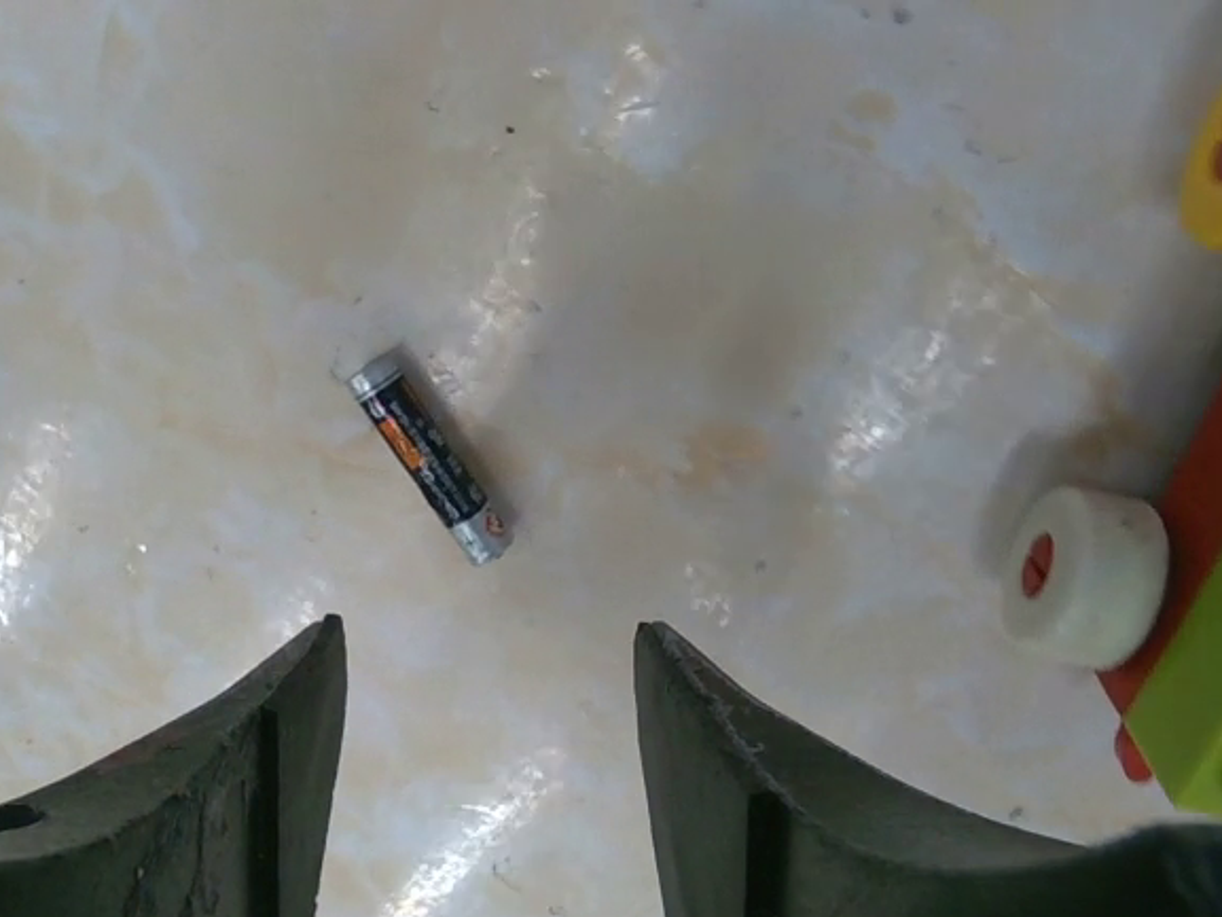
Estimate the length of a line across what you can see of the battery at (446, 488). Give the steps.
True size ≈ 4.4 cm
Edge pixels: (369, 360), (490, 559)
Size in the image = √((490 - 369)² + (559 - 360)²) = 233 px
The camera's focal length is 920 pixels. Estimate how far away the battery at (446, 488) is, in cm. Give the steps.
Depth = focal length · true size / size in the image = 920 · 4.4 / 233 = 17.4 cm
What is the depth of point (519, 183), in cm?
15.1
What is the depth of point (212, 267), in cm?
16.9
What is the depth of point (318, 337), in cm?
17.1
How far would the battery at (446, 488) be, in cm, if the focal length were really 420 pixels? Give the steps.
Depth = focal length · true size / size in the image = 420 · 4.4 / 233 = 7.9 cm
